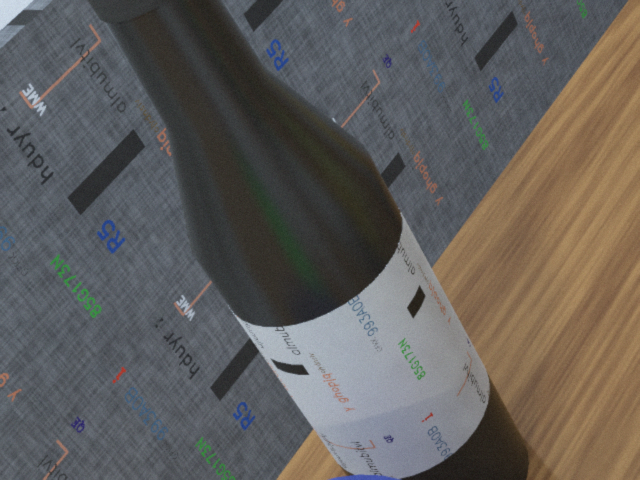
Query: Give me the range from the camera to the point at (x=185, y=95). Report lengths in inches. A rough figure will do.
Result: It's about 12 inches away.
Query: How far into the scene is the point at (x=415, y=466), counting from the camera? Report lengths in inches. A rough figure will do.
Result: Roughly 15 inches from the viewpoint.
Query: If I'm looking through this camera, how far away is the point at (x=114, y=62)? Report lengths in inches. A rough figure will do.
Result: 28 inches or so.
